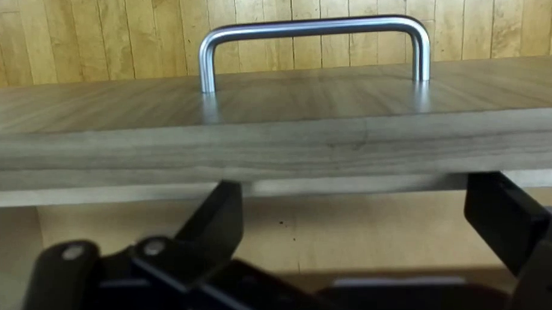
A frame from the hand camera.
What's the depth to the spot at (417, 202)? Reply in plain English.
The scene depth at the spot at (417, 202) is 261 mm.
how far away is the spot at (6, 255) from the camera in this shot
Reply in plain English.
The spot at (6, 255) lies at roughly 239 mm from the camera.
Could you check which is nearer to the camera, the spot at (189, 130) or the spot at (131, 10)? Reply in plain English.
When the spot at (189, 130) and the spot at (131, 10) are compared by distance to the camera, the closer is the spot at (189, 130).
Work out how far the spot at (6, 255) is from the spot at (280, 142). Reply in plain English.
The real-world distance between the spot at (6, 255) and the spot at (280, 142) is approximately 185 mm.
Which of the spot at (280, 142) and the spot at (178, 11) is the camera farther from? Reply in plain English.
Between the spot at (280, 142) and the spot at (178, 11), the one lying at greater depth is the spot at (178, 11).
Distance between the spot at (417, 202) and the spot at (178, 11) please
Reply in plain English.
From the spot at (417, 202) to the spot at (178, 11) it is 775 mm.
Work out how far the spot at (58, 283) is from the camera's viewpoint. Reply in plain English.
The distance between the lens and the spot at (58, 283) is 94 mm.
